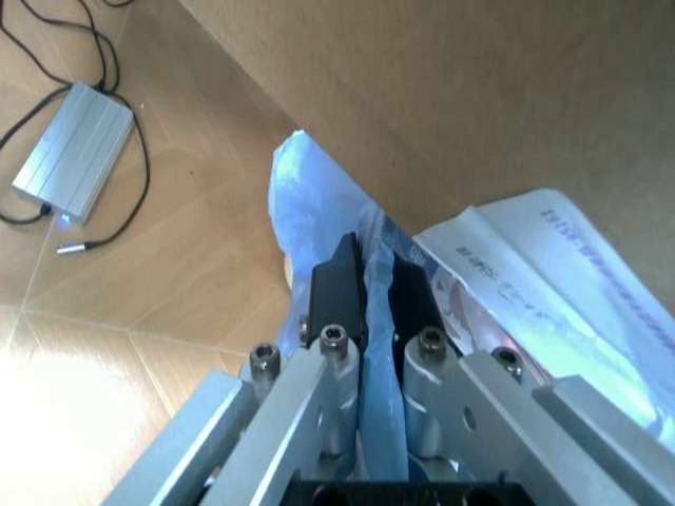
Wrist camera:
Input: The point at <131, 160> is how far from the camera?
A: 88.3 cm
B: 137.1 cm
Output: A: 88.3 cm
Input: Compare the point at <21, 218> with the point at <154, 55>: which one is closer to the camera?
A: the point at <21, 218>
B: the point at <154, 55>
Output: A: the point at <21, 218>
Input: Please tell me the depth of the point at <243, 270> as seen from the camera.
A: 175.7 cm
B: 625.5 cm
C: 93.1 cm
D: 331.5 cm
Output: C: 93.1 cm
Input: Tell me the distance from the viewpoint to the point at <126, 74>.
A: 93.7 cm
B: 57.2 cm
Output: A: 93.7 cm
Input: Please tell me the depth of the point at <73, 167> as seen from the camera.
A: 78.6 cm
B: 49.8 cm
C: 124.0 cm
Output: A: 78.6 cm
